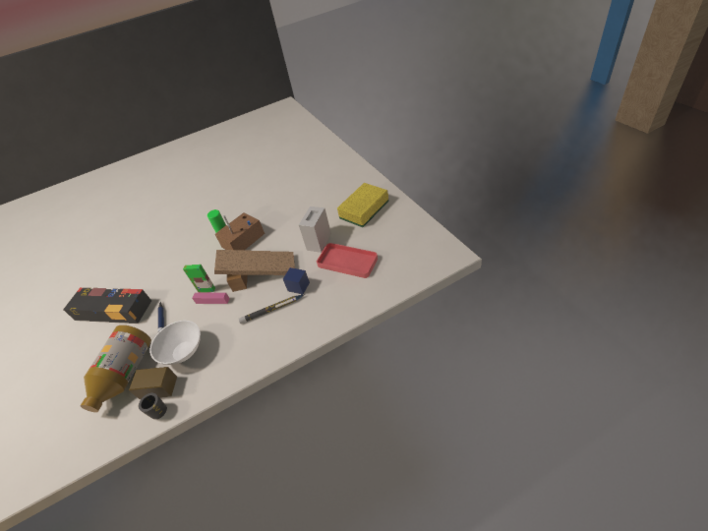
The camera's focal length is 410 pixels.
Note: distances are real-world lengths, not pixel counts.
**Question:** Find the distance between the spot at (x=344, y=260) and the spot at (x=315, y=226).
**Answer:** about 9.7cm

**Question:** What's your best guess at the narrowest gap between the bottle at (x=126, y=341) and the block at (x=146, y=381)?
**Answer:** about 1.6cm

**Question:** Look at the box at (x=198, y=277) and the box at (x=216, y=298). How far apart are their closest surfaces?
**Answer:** about 1.5cm

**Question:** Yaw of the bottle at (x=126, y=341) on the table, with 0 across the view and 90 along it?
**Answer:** about 81°

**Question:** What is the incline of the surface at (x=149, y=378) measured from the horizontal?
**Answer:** about 0°

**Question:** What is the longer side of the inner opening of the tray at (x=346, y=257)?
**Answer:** about 11.7cm

